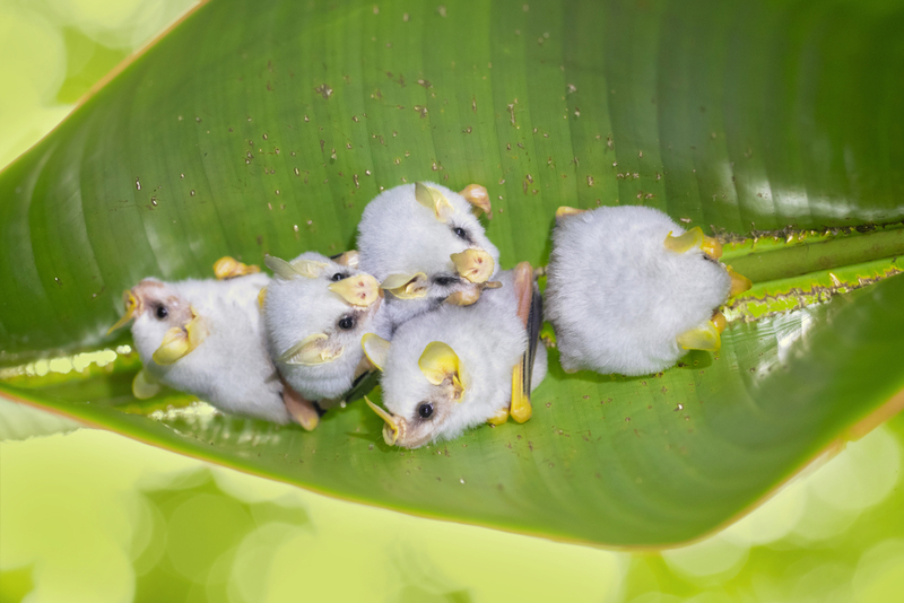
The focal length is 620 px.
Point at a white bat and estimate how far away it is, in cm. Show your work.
Location: (633, 289)
Endpoints: (547, 280), (746, 289)
Apparent size = √((746 - 547)² + (289 - 280)²) = 199 px
Actual size ≈ 4.0 cm
Depth = focal length · actual size / apparent size = 620 · 4.0 / 199 = 12.5 cm
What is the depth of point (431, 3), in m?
0.124
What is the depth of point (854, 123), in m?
0.117
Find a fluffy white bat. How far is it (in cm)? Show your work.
Location: (209, 343)
Endpoints: (137, 285), (311, 427)
Apparent size = √((311 - 137)² + (427 - 285)²) = 225 px
Actual size ≈ 5.0 cm
Depth = focal length · actual size / apparent size = 620 · 5.0 / 225 = 13.8 cm
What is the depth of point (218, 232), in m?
0.138
